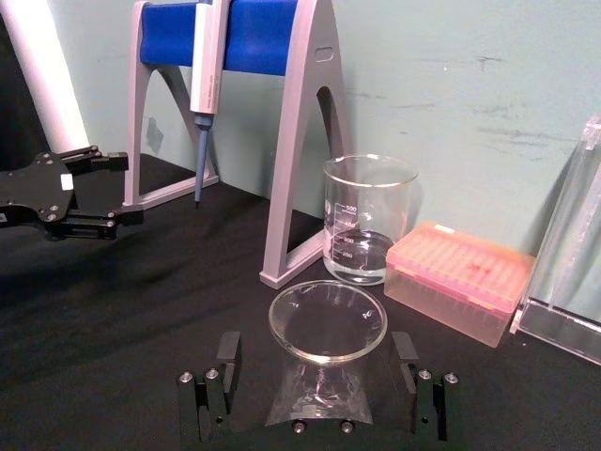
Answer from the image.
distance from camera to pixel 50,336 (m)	0.325
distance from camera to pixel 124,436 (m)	0.246
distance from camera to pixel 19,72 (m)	0.834
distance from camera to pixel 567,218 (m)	0.325
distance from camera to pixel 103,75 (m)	0.794
